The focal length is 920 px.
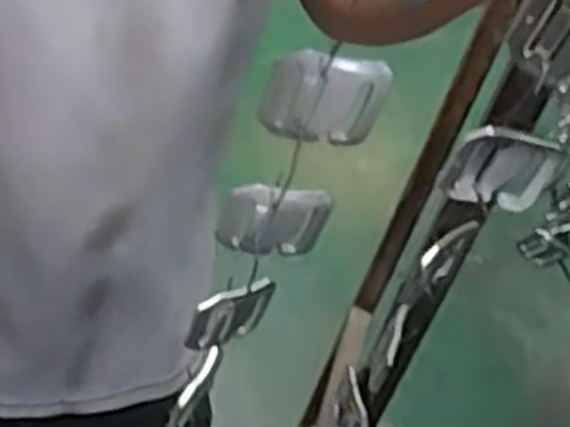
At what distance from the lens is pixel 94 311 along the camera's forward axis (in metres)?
0.635

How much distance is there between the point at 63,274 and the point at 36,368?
0.306 ft

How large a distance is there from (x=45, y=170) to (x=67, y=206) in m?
0.032

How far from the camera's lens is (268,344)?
1.489 m

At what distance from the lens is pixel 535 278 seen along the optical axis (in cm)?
198.3

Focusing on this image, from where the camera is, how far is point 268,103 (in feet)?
1.059

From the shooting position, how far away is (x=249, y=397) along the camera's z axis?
1516 mm

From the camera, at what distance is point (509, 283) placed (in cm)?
201.9

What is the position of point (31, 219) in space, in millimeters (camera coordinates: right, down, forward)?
(-157, 4, 555)

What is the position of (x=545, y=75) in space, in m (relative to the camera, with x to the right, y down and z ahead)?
(0.092, -0.052, 0.353)

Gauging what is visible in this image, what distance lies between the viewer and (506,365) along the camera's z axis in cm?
199.4

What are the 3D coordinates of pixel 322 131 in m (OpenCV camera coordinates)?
(0.012, -0.030, 0.337)

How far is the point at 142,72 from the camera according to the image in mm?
524

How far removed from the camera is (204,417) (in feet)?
2.650
